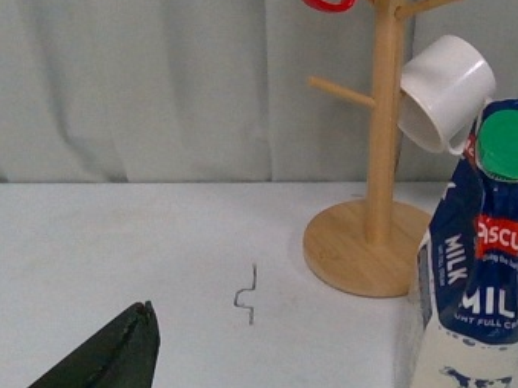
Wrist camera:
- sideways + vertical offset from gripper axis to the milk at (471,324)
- Right: 5.3 cm, then down: 13.3 cm
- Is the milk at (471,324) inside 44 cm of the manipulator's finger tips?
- Yes
